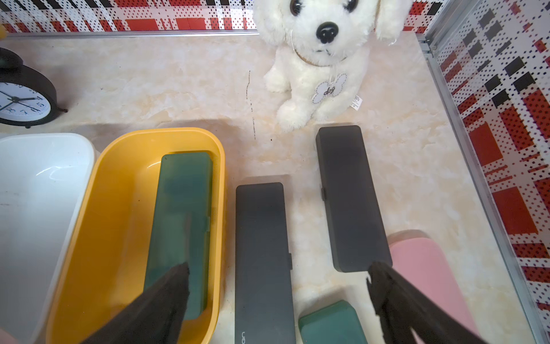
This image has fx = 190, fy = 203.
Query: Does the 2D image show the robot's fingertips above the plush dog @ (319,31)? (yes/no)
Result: no
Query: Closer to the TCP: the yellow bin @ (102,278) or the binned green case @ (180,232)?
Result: binned green case
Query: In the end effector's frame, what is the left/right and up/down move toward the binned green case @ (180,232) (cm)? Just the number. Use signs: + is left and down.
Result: [12.7, 9.3]
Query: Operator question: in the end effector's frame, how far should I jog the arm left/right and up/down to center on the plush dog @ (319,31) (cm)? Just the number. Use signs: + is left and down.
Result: [-3.8, -11.5]
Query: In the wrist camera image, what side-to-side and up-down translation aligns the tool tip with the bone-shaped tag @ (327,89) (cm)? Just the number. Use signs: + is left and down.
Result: [-6.6, -6.2]
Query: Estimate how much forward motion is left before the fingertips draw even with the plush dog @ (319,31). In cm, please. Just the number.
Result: 15.2
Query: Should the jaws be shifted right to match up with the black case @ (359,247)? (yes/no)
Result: yes
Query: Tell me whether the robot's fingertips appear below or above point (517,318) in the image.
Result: above
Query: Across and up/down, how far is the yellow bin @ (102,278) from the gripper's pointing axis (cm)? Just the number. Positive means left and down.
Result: [21.6, 12.9]
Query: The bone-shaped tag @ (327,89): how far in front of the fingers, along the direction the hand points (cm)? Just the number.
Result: 21.7
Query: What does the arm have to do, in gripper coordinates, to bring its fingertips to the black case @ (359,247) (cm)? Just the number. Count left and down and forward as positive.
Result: [-10.5, 10.6, 11.7]
